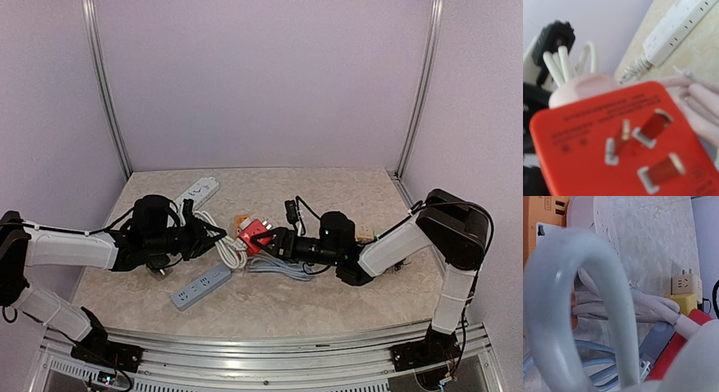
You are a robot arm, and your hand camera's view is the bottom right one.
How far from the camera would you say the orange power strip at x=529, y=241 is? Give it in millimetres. about 176 millimetres
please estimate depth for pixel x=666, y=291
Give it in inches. about 18.2 inches
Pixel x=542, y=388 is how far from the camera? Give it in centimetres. about 20.1 centimetres
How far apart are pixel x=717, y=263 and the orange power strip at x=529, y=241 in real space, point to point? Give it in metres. about 0.704 metres
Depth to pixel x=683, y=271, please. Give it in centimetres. about 55.8 centimetres
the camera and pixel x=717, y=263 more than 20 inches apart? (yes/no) yes
